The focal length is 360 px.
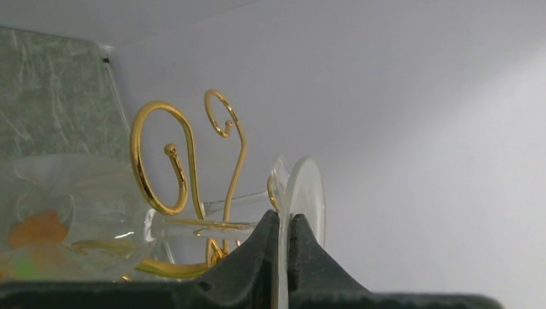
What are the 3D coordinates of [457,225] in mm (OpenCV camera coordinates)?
(337, 129, 633)

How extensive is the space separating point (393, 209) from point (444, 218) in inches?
3.65

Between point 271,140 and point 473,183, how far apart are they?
372mm

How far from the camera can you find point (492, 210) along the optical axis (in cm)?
61.3

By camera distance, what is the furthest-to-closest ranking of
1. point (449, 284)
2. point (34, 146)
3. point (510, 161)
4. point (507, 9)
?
1. point (449, 284)
2. point (510, 161)
3. point (507, 9)
4. point (34, 146)

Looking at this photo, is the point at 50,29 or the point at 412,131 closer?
the point at 50,29

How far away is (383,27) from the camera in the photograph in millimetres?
598

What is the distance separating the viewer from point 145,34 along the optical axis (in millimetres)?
675

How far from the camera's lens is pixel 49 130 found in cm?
51.9

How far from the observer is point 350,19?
1.997 feet

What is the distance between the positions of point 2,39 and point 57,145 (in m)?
0.14

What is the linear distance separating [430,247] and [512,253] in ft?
0.48

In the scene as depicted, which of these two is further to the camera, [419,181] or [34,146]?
[419,181]

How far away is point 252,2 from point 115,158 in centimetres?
35.2

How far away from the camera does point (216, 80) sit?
0.69m

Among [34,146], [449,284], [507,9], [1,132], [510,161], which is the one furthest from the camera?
[449,284]

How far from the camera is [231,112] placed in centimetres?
68.6

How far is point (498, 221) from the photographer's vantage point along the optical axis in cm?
61.6

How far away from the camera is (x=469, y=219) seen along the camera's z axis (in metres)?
0.63

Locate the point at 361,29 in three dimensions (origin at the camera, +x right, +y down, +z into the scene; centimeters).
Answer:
(14.8, -20.9, 60.8)

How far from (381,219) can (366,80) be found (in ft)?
0.84

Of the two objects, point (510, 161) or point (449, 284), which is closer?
point (510, 161)

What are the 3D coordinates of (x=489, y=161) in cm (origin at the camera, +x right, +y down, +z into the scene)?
(37.6, 1.1, 59.9)
